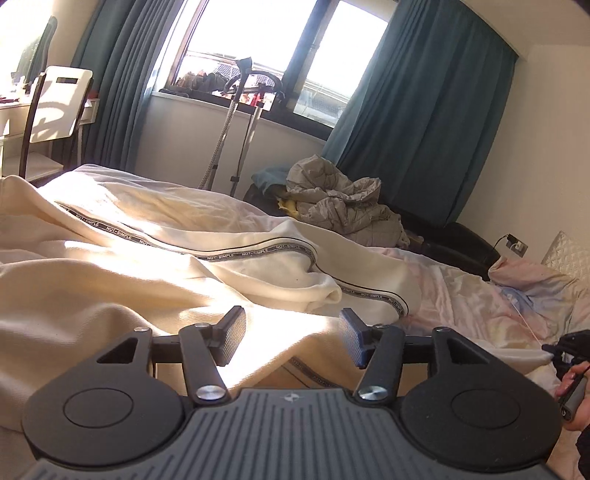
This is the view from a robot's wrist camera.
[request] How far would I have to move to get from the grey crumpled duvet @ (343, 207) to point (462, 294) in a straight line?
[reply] around 0.73 meters
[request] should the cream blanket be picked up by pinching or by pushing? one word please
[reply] pinching
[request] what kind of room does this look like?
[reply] it looks like a bedroom, seen from over an unmade bed.
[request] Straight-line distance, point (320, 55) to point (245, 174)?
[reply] around 1.00 meters
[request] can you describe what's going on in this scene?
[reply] a black gripper is held over a bed covered with a rumpled cream blanket that has dark striped trim. behind it there's a bright window with blue-green curtains, a pair of crutches leaning by the sill and a crumpled grey bundle of fabric. a white chair stands by a desk on the left, and a hand holding a black device shows at the right edge.
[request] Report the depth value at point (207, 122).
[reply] around 1.57 meters
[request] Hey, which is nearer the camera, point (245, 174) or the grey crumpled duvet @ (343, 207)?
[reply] the grey crumpled duvet @ (343, 207)
